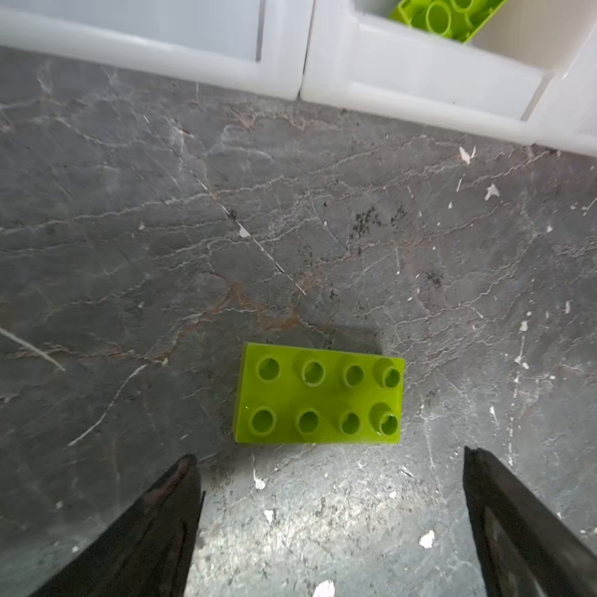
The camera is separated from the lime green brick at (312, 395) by 5 inches.
